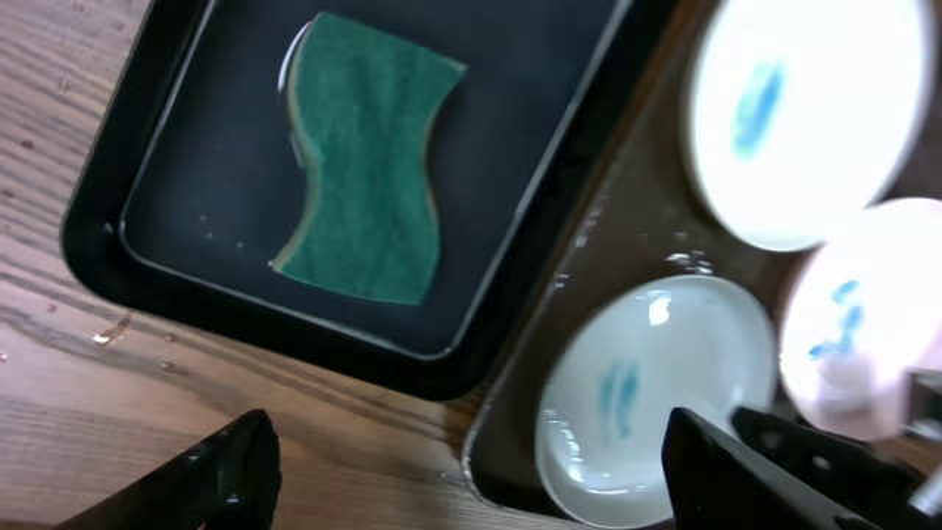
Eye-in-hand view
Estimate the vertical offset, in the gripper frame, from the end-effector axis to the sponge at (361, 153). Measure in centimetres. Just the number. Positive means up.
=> +2.3
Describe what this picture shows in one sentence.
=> A green sponge lies in a black tray on a wooden table, next to a brown tray holding white dishes with blue marks, with dark gripper fingers at the bottom edge.
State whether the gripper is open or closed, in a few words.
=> The gripper is open.
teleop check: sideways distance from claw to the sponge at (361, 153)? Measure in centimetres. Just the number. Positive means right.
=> -5.0
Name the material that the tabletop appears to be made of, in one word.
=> Wood
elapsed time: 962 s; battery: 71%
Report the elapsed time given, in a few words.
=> 962 s
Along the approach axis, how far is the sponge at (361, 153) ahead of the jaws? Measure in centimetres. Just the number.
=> 14.6
